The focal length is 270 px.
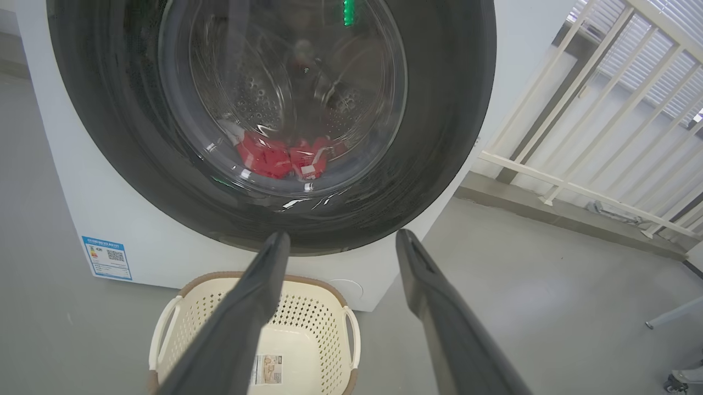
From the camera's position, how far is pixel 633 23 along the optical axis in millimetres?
1069

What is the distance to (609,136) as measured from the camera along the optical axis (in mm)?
1333

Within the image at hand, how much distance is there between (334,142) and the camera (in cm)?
44.0

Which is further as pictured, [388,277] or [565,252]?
[565,252]

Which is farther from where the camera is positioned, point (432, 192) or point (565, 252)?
point (565, 252)

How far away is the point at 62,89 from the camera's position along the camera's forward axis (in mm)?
292

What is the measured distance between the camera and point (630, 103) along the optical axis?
4.083 feet

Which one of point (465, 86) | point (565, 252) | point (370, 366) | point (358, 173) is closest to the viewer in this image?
point (465, 86)

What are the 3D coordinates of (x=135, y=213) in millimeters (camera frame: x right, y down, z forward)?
(-335, 36, 407)

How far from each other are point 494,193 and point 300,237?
1272 millimetres

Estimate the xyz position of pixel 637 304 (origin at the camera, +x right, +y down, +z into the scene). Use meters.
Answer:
(1.252, 0.501, 1.082)

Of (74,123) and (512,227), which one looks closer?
(74,123)

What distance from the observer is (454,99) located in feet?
1.031

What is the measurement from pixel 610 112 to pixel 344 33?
1670 mm

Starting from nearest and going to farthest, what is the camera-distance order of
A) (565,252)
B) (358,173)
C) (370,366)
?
(358,173), (370,366), (565,252)

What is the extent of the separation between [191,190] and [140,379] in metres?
0.330

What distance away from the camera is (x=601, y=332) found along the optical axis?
0.873m

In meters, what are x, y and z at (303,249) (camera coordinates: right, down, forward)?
(-0.073, 0.094, 0.421)

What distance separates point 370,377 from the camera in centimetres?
53.8

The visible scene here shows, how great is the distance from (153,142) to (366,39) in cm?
29.4

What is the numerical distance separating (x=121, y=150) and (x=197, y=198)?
0.107 metres

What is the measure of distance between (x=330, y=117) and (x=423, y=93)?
15.7 centimetres

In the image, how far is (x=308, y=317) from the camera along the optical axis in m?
0.546
